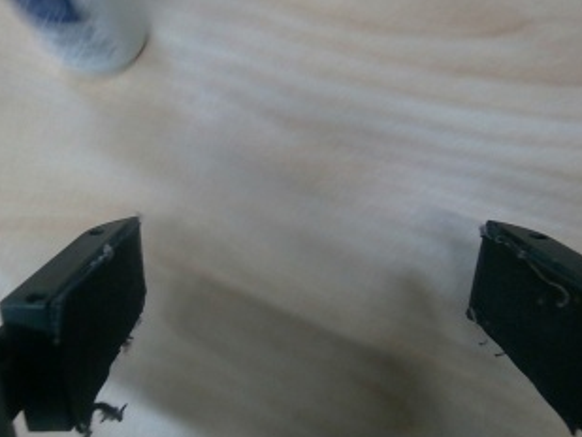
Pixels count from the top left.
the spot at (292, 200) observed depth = 12 centimeters.
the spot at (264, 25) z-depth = 13 centimeters.
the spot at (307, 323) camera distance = 11 centimeters.
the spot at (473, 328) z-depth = 11 centimeters.
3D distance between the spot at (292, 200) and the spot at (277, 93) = 3 centimeters.
